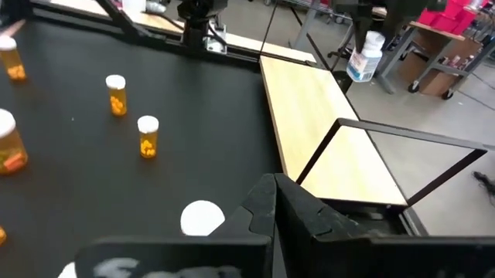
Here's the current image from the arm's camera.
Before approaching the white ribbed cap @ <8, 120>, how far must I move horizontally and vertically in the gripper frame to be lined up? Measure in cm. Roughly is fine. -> The in-plane displacement from the gripper axis to the white ribbed cap @ <8, 120> amounts to 28 cm to the left and 2 cm down.
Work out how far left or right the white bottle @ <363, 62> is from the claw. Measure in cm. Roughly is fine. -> About 21 cm to the right, I think.
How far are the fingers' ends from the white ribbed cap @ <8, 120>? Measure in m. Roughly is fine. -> Estimated at 0.33 m.
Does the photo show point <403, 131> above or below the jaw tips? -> In the photo, point <403, 131> is above the jaw tips.
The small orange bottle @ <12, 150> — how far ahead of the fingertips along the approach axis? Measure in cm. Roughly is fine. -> Around 17 cm forward.
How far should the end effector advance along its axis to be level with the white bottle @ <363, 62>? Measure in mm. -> 398 mm.
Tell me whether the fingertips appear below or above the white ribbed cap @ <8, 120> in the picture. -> In the picture, the fingertips are below the white ribbed cap @ <8, 120>.
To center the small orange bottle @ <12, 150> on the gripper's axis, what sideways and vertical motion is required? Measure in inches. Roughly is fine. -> The gripper should go 11 in to the left and 2 in down.
